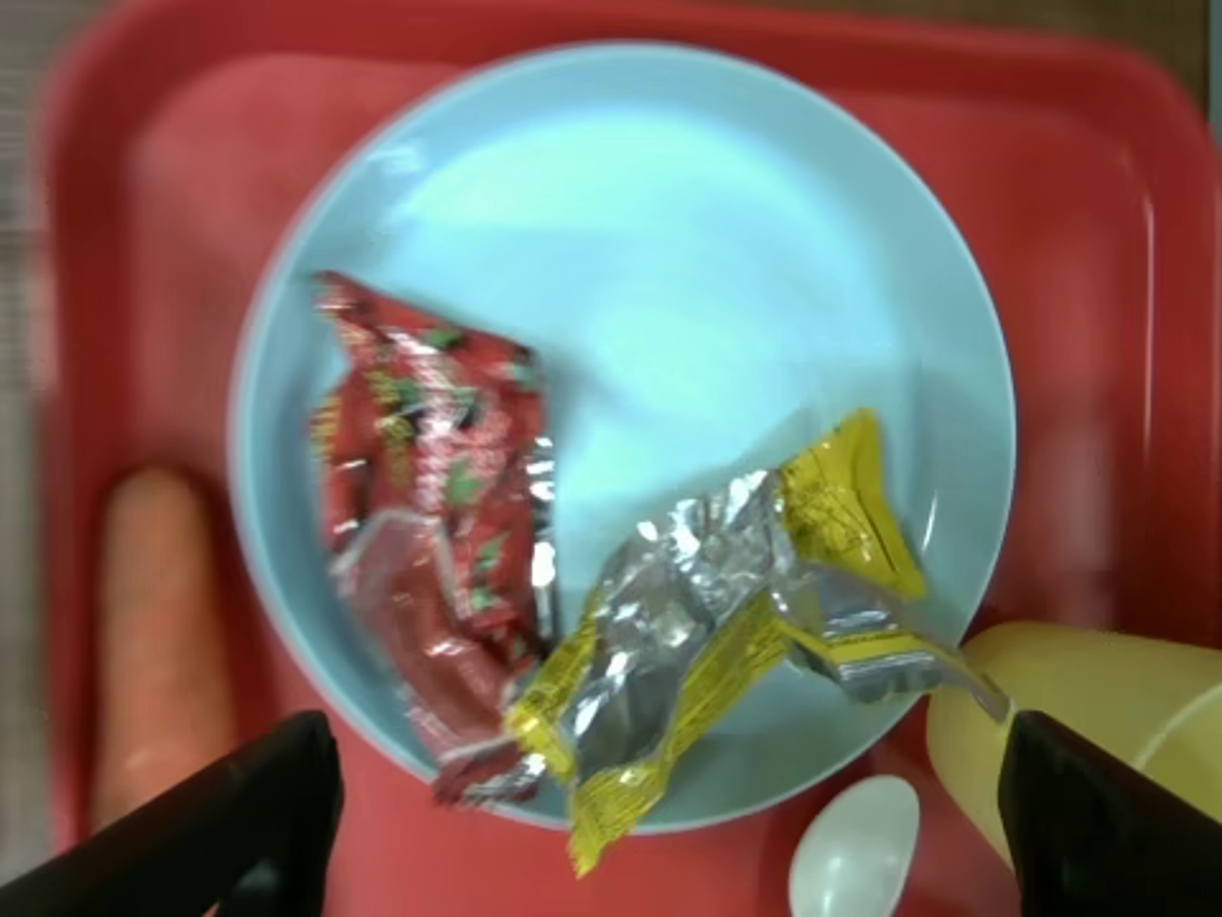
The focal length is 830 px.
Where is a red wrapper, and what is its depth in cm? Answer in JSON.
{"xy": [426, 429], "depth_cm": 18.5}
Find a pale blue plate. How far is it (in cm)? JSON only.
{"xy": [630, 202], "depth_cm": 20.9}
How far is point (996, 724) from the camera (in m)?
0.19
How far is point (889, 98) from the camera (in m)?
0.22
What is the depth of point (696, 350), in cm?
21.4
